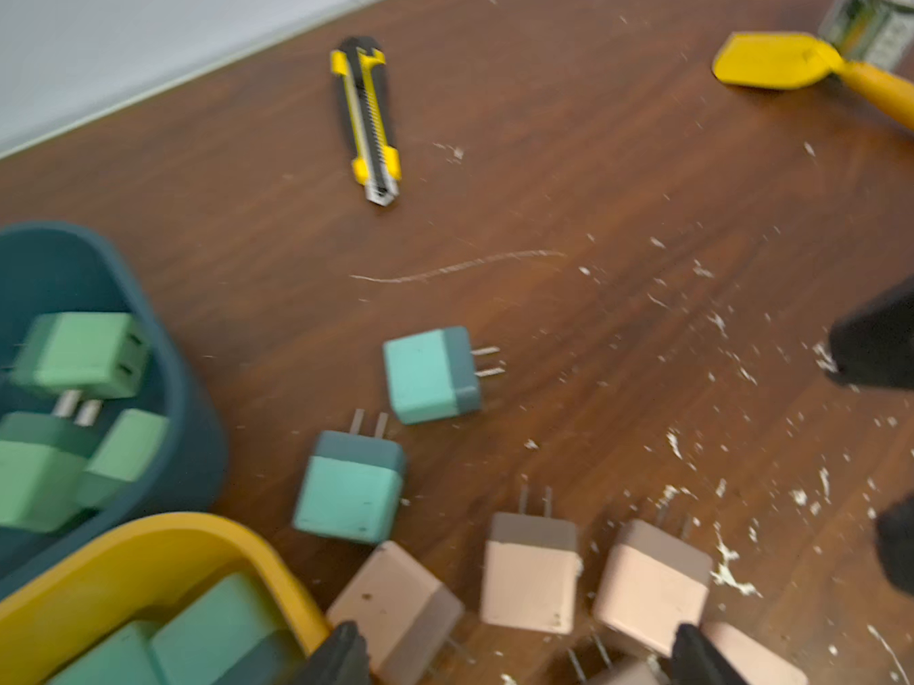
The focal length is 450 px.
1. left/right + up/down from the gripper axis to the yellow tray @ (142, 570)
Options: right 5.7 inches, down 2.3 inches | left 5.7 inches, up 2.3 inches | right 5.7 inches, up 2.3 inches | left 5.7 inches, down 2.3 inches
left 5.7 inches, down 2.3 inches
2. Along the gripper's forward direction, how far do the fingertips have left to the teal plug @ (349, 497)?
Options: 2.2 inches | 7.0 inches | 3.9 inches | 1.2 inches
3.9 inches
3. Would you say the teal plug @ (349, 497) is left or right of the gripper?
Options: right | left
left
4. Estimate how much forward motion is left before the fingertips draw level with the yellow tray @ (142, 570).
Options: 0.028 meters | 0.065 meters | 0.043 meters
0.065 meters
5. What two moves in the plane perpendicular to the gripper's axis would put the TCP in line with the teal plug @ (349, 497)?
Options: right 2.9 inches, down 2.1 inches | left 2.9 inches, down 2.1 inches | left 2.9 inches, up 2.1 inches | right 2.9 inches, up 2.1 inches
left 2.9 inches, down 2.1 inches
